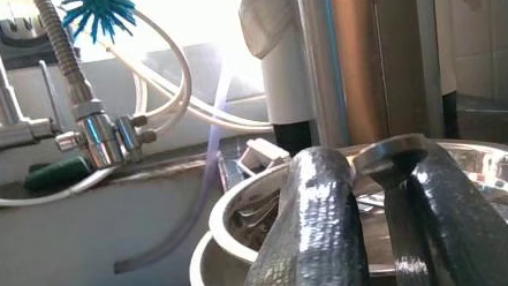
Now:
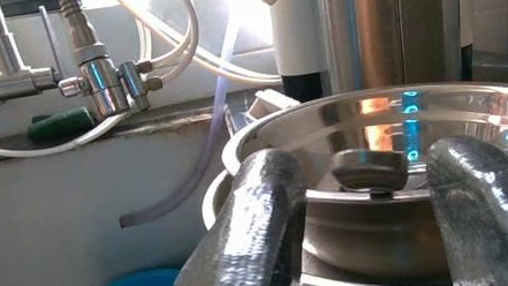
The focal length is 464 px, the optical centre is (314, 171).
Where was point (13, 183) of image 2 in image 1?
[8, 232]
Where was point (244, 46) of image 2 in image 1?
[237, 94]
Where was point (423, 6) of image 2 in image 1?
[404, 61]
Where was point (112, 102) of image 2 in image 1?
[107, 155]
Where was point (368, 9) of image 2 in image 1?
[351, 65]
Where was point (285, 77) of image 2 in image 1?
[275, 125]
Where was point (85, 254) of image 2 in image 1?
out of view
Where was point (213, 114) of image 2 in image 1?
[207, 161]
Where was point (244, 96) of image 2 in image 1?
[237, 142]
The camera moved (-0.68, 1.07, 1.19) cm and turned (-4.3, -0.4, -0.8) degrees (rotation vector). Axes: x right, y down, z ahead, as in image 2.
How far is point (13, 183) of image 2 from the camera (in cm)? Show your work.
Same point in image 1: (8, 232)
Lens distortion: small
Corrected for the turn = (8, 232) rotated by (4.3, 0.4, 0.8) degrees = (14, 192)
Parallax in y = 192 − 183 = 9 px, too small to triangulate
Depth ≈ 49.3 cm
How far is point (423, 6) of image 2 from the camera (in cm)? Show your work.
Same point in image 1: (404, 61)
Lens distortion: small
Corrected for the turn = (404, 61) rotated by (4.3, 0.4, 0.8) degrees = (411, 25)
Parallax in y = 25 − 6 = 19 px
Pixels from centre = 25 − 171 = -146 px
Depth = (focal length × move down − pixels from centre × move ahead) / parallax = (464 × 1.07 − (-146) × 1.19) / 19 = (496.48 − (-173.74)) / 19 = 670.22 / 19 = 35.3 cm
